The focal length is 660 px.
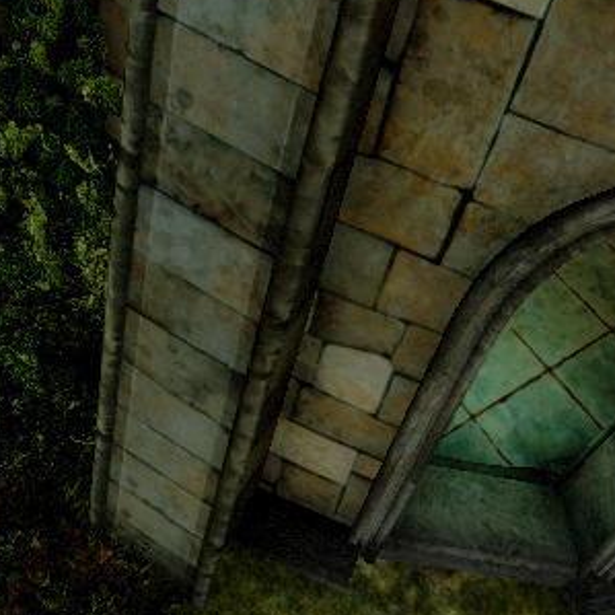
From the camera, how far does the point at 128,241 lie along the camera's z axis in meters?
3.19

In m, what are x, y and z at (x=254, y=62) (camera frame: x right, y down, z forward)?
(-0.18, -0.87, 2.30)

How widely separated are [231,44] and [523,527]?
456cm

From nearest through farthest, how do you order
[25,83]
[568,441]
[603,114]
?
[603,114], [25,83], [568,441]

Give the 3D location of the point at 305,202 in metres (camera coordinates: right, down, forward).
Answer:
(0.01, -0.41, 2.49)

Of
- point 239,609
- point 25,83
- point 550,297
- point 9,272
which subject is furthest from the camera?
point 550,297

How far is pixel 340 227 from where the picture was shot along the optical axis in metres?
3.31

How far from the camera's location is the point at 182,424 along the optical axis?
3.85 metres

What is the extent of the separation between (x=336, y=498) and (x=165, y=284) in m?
2.47

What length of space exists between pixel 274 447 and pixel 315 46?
130 inches

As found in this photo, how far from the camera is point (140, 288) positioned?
336cm

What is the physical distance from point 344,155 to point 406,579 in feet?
12.4

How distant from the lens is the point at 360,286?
139 inches

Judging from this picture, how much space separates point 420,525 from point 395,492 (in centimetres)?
82

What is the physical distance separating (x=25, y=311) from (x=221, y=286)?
261 cm

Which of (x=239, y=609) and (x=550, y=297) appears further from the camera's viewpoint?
(x=550, y=297)

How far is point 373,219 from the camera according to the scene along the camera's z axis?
3192 mm

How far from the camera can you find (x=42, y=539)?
513 cm

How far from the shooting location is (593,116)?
94.9 inches

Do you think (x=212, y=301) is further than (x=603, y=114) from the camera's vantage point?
Yes

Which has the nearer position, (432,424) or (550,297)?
(432,424)

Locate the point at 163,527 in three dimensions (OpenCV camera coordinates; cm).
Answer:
(-87, 137, 464)

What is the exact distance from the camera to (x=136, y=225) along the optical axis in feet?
10.2
